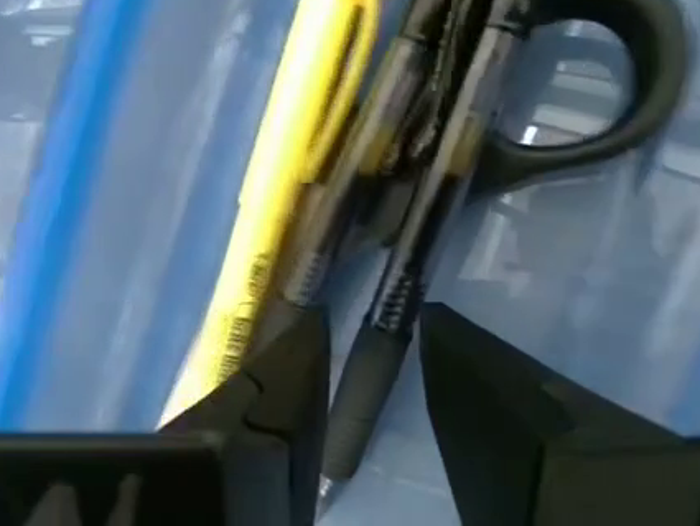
Q: In 3D, how far are the fingertips from the scissors near (600, 71), in centimetres? A rough figure will do. Spell it out.
A: Seven centimetres.
Q: Give the depth of the dark pen near (410, 246) relative to the camera. In centimetres, please. A rough figure will do. Spell it out.
A: Eleven centimetres.
Q: does the gripper's pointing line pass within 4.8 centimetres of the yellow pen near (295, 180)
Write 1 for yes and 0 for no.
A: 1
